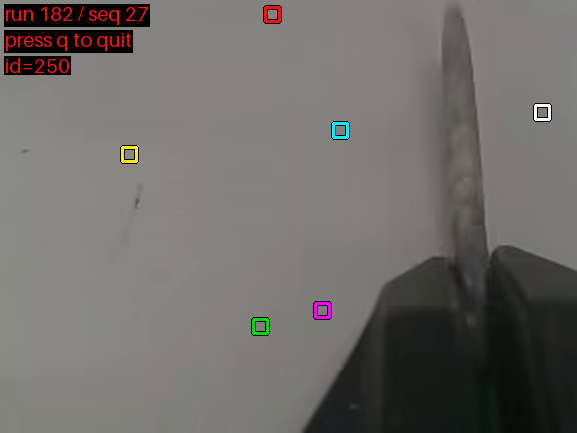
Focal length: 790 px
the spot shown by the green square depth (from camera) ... 10.1 cm
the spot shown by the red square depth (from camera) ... 13.2 cm
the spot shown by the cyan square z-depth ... 11.7 cm
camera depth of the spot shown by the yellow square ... 11.9 cm
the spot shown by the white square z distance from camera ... 11.5 cm
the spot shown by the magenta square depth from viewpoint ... 10.1 cm
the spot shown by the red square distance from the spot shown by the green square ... 5.7 cm
